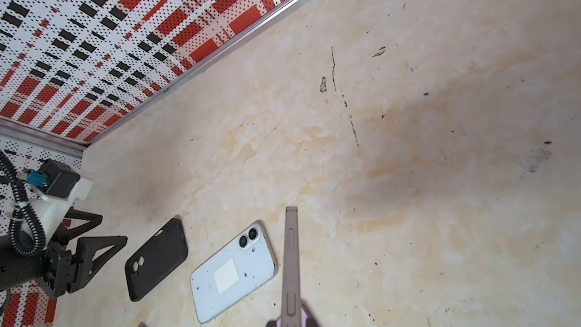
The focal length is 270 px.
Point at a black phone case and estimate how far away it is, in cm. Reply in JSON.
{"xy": [163, 252], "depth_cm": 45.3}
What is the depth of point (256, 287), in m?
0.34
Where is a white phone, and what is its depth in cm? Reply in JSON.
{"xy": [241, 265], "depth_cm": 35.6}
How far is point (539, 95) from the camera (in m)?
0.23
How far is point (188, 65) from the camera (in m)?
0.60
